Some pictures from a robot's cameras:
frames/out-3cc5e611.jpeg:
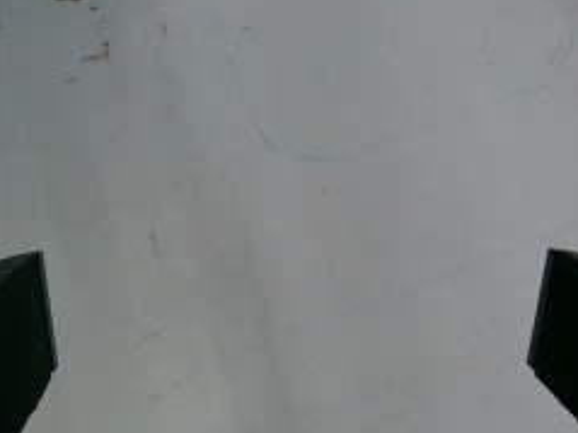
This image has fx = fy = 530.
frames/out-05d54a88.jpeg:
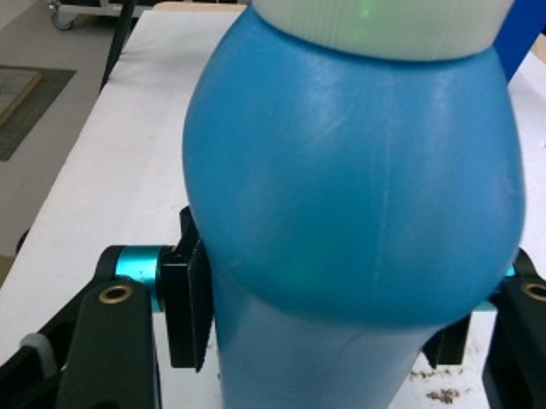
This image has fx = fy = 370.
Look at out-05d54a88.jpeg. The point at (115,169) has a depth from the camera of 27.8 cm.
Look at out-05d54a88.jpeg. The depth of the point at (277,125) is 5.3 cm.
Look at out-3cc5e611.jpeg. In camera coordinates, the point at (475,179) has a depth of 27.2 cm.
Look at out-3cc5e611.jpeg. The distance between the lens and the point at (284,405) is 24.0 cm.
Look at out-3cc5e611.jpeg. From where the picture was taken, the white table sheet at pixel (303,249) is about 25.2 cm away.
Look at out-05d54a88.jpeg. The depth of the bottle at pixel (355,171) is 5.1 cm.
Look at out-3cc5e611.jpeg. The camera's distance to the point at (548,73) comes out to 28.7 cm.
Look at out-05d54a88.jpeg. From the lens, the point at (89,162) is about 28.1 cm away.
